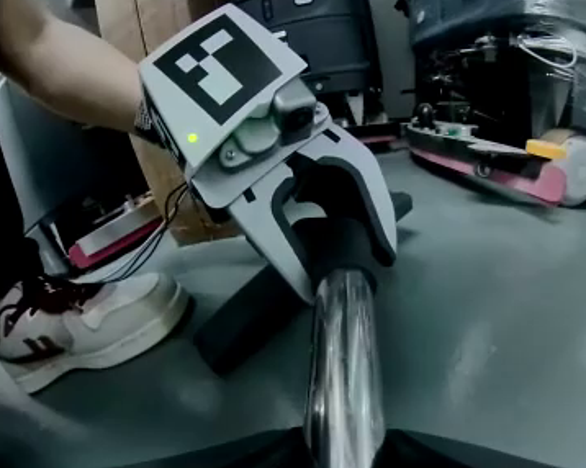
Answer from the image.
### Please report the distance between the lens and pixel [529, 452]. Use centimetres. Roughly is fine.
6

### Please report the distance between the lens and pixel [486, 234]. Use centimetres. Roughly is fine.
27

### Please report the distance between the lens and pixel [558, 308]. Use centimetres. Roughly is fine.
14

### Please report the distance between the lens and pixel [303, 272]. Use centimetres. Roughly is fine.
17

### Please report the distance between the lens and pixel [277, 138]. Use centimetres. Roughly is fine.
16

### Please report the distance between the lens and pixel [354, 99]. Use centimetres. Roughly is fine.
87

